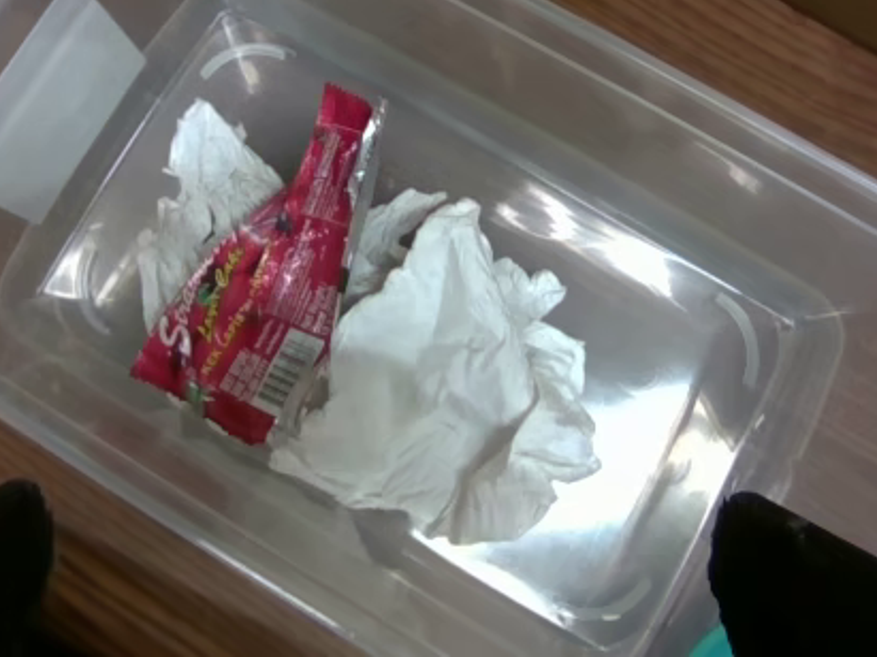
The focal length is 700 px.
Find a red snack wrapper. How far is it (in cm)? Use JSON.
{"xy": [237, 346], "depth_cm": 26.4}
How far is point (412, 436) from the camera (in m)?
0.270
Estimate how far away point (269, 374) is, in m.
0.262
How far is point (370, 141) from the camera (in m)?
0.266
